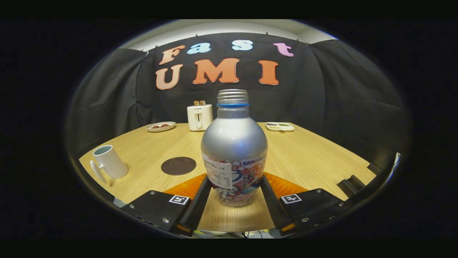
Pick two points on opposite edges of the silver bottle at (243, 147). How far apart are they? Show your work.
True span ≈ 6.3 cm
Edges: (201, 147), (267, 147)
Apparent span = 267 - 201 = 66 px
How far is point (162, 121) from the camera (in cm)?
97.9
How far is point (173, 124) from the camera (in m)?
0.719
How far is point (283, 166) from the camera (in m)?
0.270
